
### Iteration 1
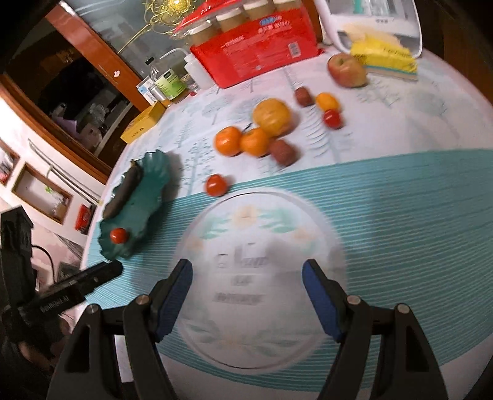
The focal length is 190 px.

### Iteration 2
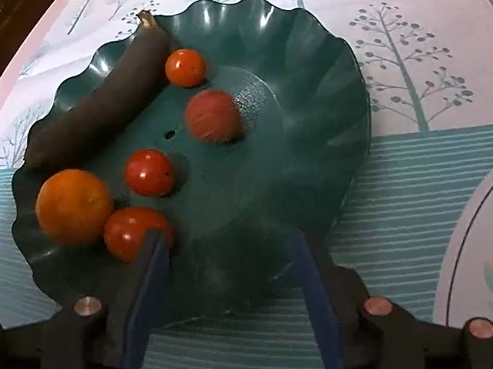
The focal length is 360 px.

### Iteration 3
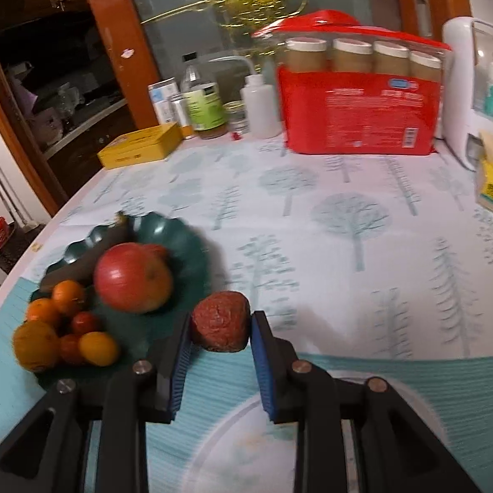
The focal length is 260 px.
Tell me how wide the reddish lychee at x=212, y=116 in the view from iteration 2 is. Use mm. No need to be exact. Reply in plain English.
Looks like 30 mm.

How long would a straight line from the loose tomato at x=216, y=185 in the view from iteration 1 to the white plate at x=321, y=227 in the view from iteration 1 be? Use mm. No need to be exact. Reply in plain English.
Straight line: 131 mm.

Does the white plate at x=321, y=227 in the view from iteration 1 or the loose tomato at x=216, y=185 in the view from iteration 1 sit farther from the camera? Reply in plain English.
The loose tomato is further away.

